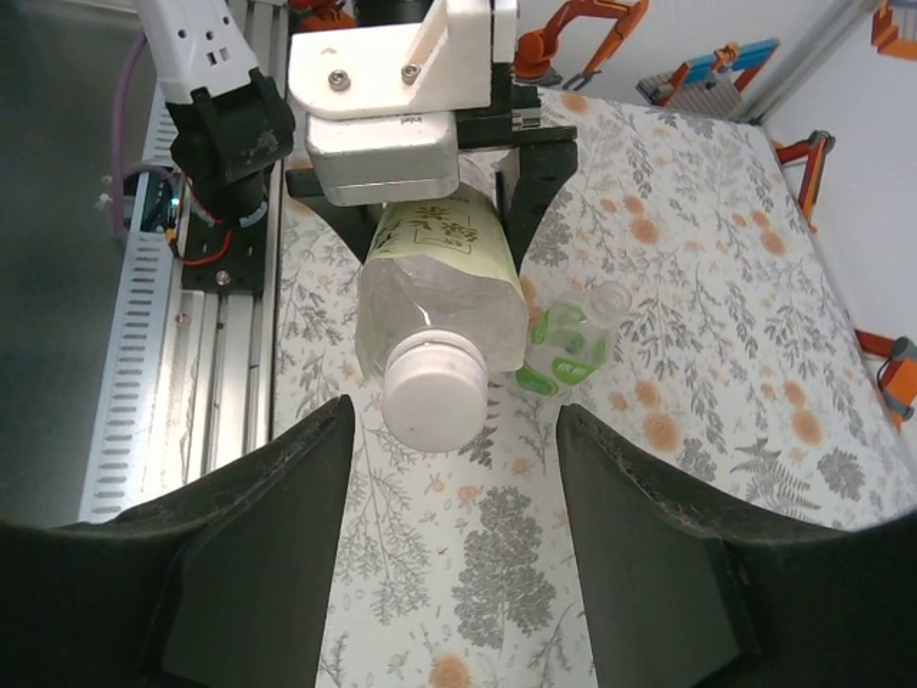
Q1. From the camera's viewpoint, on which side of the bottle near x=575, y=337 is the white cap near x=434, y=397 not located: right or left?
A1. right

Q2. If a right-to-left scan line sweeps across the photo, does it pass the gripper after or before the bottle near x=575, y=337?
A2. after

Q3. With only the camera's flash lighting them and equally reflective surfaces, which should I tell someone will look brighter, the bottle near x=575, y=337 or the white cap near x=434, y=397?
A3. the white cap

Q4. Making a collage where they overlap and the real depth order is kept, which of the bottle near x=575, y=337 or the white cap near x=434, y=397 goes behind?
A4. the bottle

